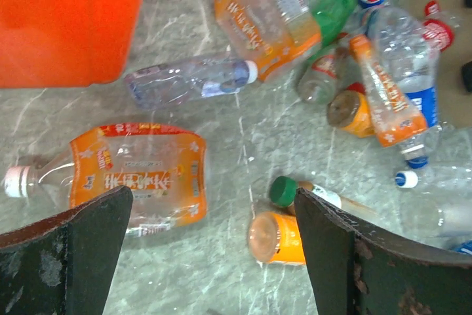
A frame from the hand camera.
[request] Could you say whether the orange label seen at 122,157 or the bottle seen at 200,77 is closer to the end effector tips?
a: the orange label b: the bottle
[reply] a
